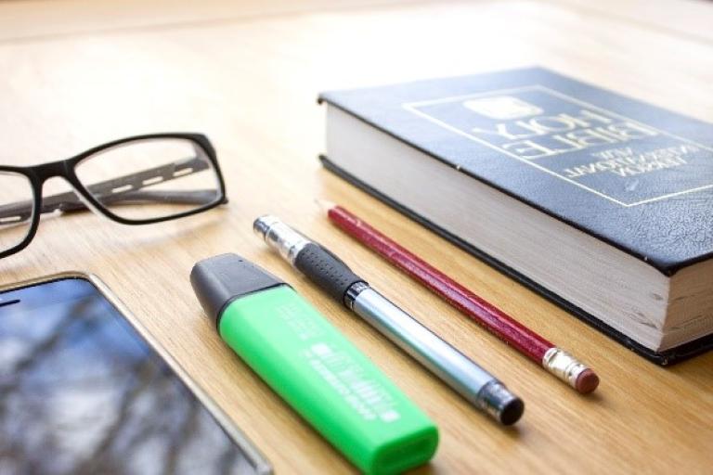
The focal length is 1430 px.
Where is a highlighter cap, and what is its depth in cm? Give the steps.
Location: (227, 281)
Opposite edges: (193, 288), (281, 280)
Size in the image = √((281 − 193)² + (288 − 280)²) = 88 px
Actual size ≈ 2.8 cm
Depth = focal length × actual size / size in the image = 1430 × 2.8 / 88 = 45.5 cm
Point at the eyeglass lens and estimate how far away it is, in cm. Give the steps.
Location: (149, 177)
Opposite edges: (77, 177), (216, 177)
Size in the image = 216 − 77 = 139 px
Actual size ≈ 5.5 cm
Depth = focal length × actual size / size in the image = 1430 × 5.5 / 139 = 56.6 cm
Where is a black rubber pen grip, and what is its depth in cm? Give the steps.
Location: (326, 271)
Opposite edges: (300, 250), (348, 288)
Size in the image = √((348 − 300)² + (288 − 250)²) = 61 px
Actual size ≈ 2.0 cm
Depth = focal length × actual size / size in the image = 1430 × 2.0 / 61 = 46.9 cm
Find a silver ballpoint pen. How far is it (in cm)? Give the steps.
Location: (392, 320)
Opposite edges: (256, 220), (518, 417)
Size in the image = √((518 − 256)² + (417 − 220)²) = 328 px
Actual size ≈ 10.4 cm
Depth = focal length × actual size / size in the image = 1430 × 10.4 / 328 = 45.3 cm
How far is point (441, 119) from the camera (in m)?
0.56
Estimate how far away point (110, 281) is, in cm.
49.1
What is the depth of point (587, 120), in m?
0.57
